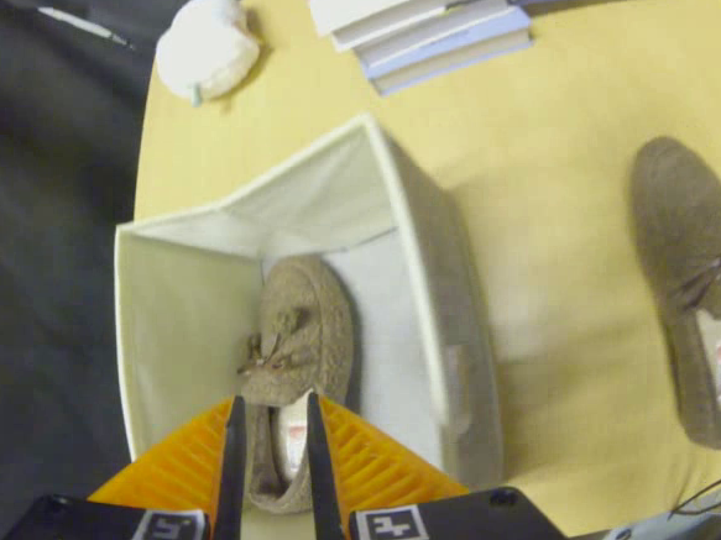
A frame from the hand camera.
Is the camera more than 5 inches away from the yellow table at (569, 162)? Yes
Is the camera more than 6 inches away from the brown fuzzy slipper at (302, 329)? Yes
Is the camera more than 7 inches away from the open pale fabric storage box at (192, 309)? Yes
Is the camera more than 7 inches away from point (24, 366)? Yes
